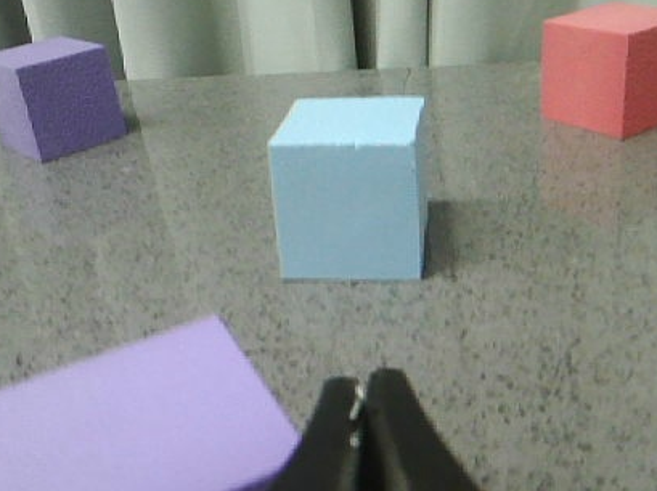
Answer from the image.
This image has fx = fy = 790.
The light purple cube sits seven centimetres from the gripper's fingertips.
